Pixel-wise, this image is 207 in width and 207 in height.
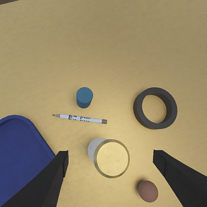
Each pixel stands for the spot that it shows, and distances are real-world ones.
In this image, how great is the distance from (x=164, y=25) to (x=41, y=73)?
381 millimetres

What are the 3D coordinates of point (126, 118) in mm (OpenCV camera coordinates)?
(55, 38, 363)

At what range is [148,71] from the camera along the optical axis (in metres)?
0.402

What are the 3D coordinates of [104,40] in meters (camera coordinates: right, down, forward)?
(0.001, -0.171, 0.401)

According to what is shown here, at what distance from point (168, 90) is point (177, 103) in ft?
0.136

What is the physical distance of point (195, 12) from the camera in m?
0.478

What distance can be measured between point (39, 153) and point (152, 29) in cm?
44.6

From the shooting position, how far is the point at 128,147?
348 mm

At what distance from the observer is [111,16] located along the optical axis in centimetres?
42.2

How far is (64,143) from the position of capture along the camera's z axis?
32.5 centimetres

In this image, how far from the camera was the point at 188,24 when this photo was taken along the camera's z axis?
462mm

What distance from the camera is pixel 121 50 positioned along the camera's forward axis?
1.321ft

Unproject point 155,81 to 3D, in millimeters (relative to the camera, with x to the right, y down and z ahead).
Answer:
(139, -59, 400)

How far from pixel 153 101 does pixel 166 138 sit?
9.6 centimetres

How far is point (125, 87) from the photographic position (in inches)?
14.98

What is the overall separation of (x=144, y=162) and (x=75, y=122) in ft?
0.605

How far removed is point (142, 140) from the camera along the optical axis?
0.358 metres
